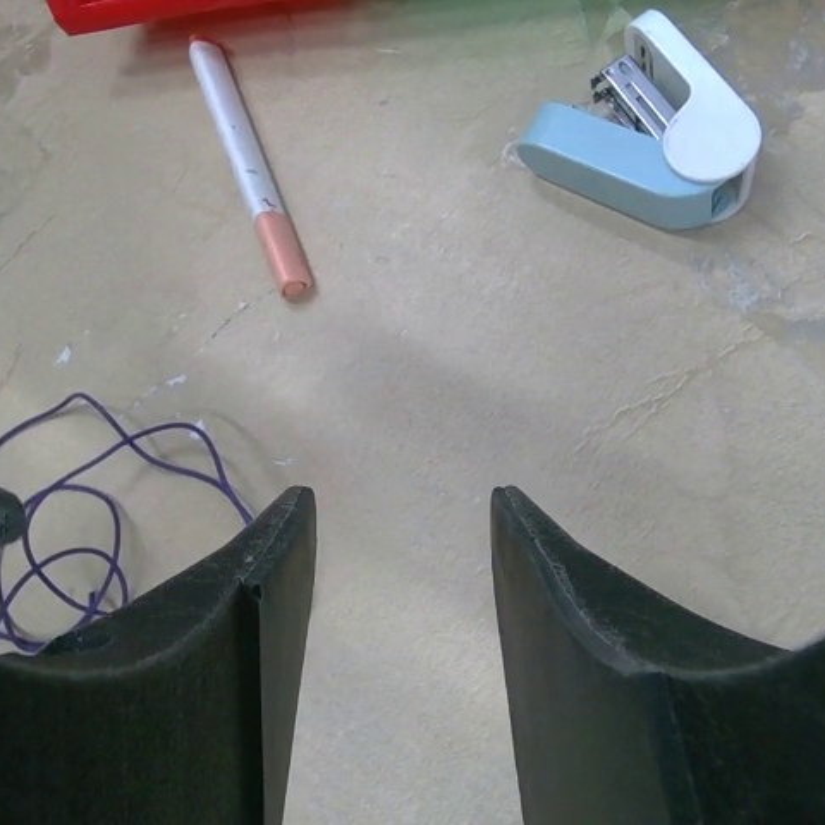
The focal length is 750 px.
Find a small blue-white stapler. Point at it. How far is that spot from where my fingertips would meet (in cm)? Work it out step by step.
Where the fingertips would meet: at (401, 501), depth ≈ 15.0 cm
Small blue-white stapler: at (655, 162), depth ≈ 21.3 cm
Forward = object depth − fingertip depth = 21.3 − 15.0 = 6.3 cm
Right of the fingertips ≈ 7.2 cm
Down from the fingertips ≈ -9.0 cm
Distance = √(forward² + right² + down²) = √(6.3² + 7.2² + (-9.0)²) = 13.1 cm
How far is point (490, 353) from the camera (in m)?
0.241
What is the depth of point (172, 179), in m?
0.296
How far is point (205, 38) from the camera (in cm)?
29.7
